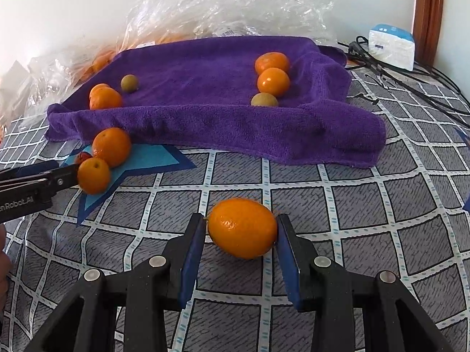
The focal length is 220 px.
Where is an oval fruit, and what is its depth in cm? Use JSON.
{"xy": [242, 227], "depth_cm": 9.8}
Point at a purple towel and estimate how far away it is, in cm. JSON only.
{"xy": [198, 87], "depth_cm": 26.0}
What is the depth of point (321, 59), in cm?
21.3
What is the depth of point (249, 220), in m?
0.10
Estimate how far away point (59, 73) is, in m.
0.32
